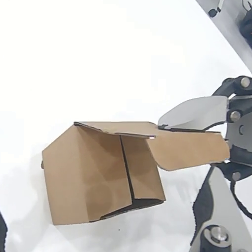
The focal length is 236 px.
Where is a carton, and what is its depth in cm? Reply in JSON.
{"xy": [92, 185], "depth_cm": 18.7}
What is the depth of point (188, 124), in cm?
17.1
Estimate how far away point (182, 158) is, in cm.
14.0
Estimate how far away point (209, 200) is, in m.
0.097
